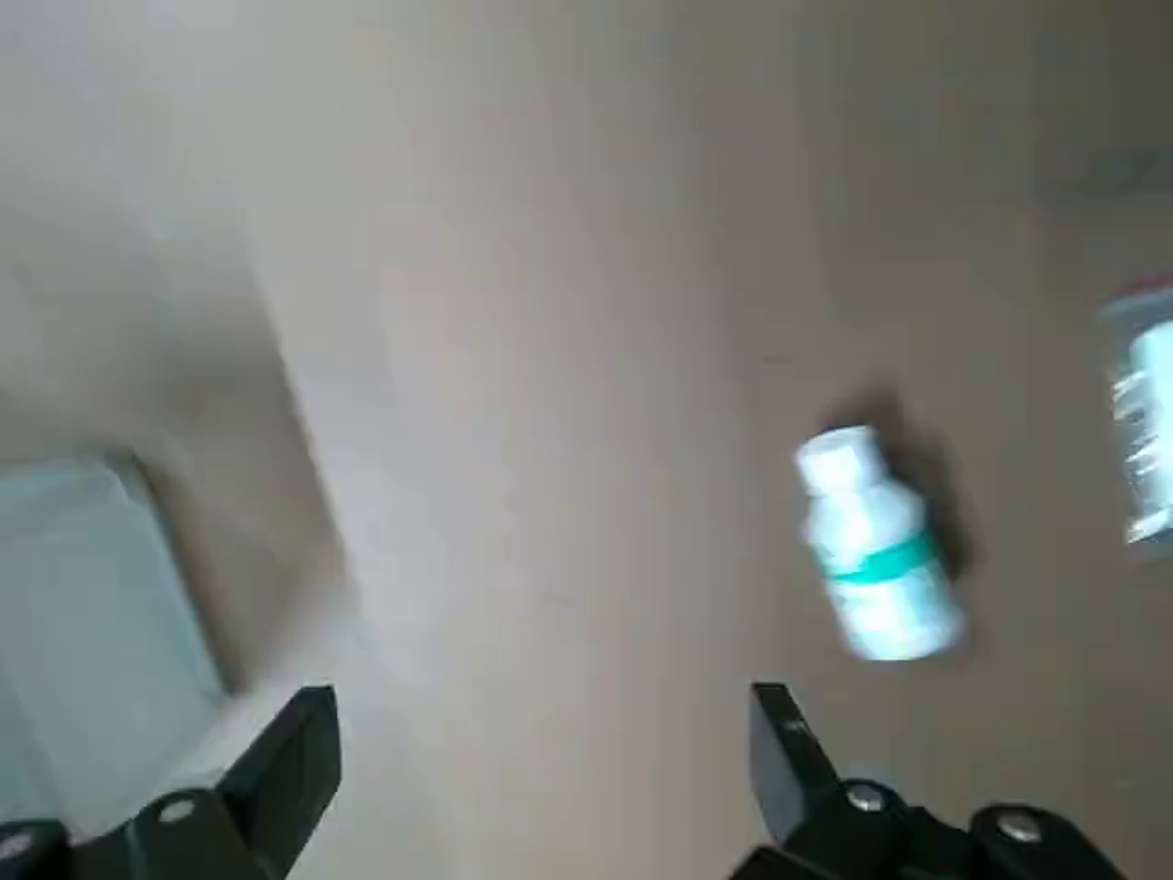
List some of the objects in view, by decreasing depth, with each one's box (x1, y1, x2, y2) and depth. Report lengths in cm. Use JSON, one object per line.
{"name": "gray plastic container", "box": [0, 456, 224, 838], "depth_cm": 32.9}
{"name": "white plastic bottle", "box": [795, 427, 964, 660], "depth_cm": 30.3}

